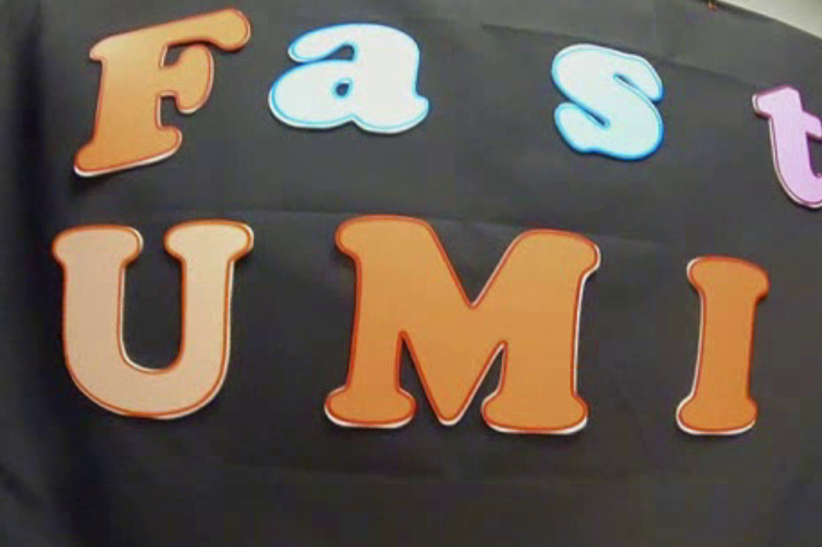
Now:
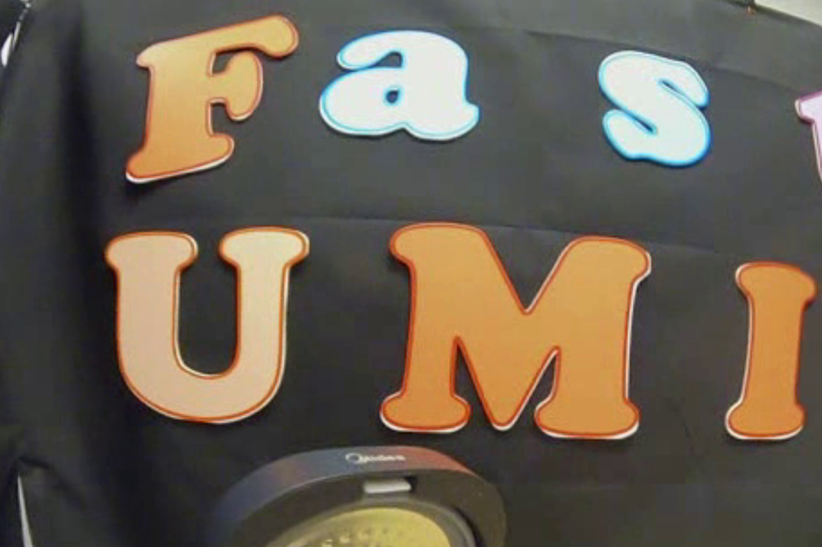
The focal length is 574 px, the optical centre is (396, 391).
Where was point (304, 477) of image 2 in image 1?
moved
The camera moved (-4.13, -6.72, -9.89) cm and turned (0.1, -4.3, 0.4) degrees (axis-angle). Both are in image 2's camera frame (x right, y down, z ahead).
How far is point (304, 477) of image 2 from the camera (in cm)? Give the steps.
Match in image 1: it moved, so can't triangulate
Estimated depth ≈ 31.5 cm
